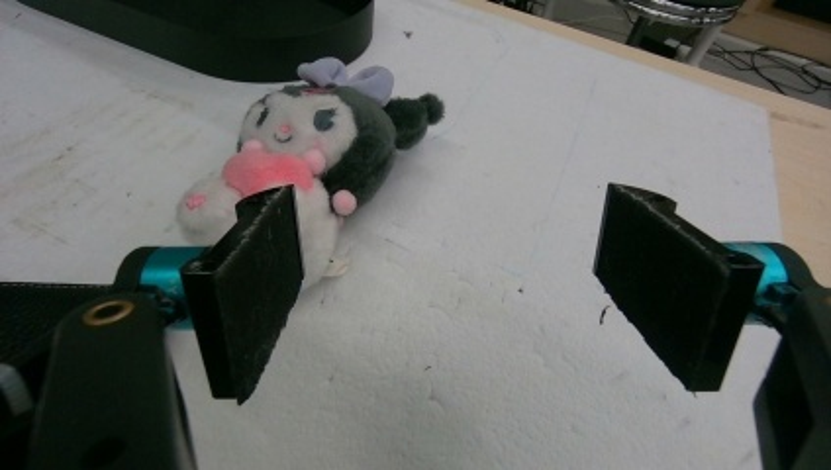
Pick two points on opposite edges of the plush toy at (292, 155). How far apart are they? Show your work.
Physical size ≈ 6.1 cm
Endpoints: (243, 124), (365, 203)
Apparent size = √((365 - 243)² + (203 - 124)²) = 145 px
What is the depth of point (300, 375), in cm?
15.7
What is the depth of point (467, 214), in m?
0.216
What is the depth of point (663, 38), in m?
1.760
